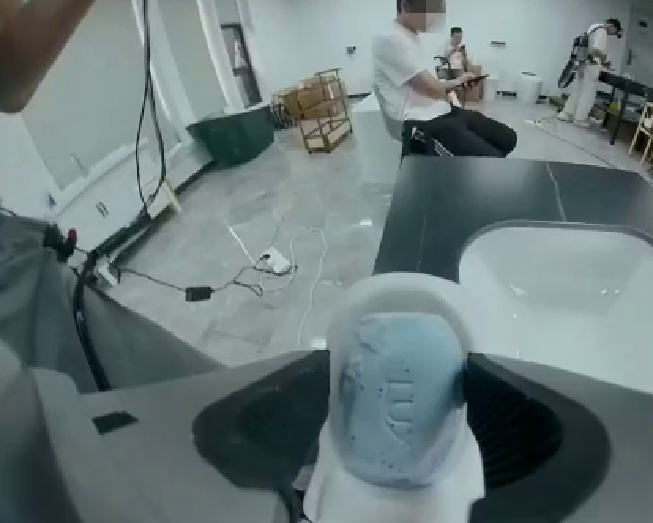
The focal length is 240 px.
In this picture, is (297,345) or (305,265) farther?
(305,265)

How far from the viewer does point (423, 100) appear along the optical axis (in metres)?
0.917

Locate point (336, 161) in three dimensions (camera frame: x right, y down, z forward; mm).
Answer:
(67, -952, 2176)

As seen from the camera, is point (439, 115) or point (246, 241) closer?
point (439, 115)

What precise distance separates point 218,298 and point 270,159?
1.868 metres

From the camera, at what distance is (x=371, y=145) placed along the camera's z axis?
5.065 ft

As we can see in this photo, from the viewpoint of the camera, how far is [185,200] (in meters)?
2.508

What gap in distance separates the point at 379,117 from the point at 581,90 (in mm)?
3040

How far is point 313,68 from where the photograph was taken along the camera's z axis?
4.231 m

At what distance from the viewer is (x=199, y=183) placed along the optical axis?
2.754 m

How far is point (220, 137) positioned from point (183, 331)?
220.7 centimetres

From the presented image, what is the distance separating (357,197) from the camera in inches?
65.39

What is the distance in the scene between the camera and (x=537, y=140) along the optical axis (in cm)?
168.8

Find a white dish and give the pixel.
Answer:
(380, 512)

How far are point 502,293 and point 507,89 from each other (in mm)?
5301

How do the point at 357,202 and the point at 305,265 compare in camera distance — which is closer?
the point at 305,265

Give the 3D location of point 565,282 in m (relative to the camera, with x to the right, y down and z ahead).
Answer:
(0.294, 0.035, 0.202)

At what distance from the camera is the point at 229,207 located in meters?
2.078
